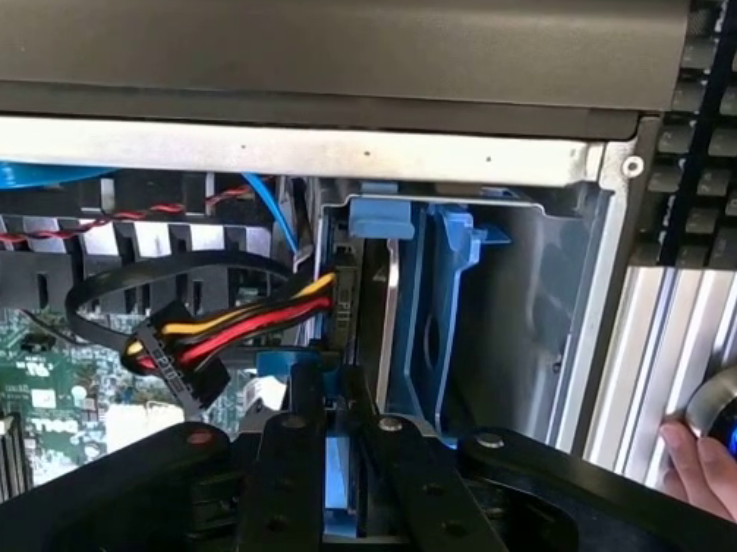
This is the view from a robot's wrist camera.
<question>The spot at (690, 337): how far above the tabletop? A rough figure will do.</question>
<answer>Roughly 0.00 meters</answer>
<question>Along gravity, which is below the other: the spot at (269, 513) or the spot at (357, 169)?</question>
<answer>The spot at (357, 169)</answer>
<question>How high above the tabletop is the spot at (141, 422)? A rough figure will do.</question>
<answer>Roughly 0.03 meters</answer>
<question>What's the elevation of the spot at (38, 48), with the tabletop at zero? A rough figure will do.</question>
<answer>Roughly 0.18 meters</answer>
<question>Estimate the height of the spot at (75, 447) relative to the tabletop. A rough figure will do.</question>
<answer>Roughly 0.02 meters</answer>
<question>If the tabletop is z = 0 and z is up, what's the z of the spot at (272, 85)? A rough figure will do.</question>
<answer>Roughly 0.18 meters</answer>
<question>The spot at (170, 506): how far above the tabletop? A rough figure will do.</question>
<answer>Roughly 0.23 meters</answer>
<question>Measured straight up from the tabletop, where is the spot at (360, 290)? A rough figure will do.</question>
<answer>Roughly 0.16 meters</answer>
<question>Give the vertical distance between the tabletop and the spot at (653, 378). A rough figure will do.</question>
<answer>Roughly 0.00 meters</answer>
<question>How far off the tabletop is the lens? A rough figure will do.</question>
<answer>Roughly 0.31 meters</answer>
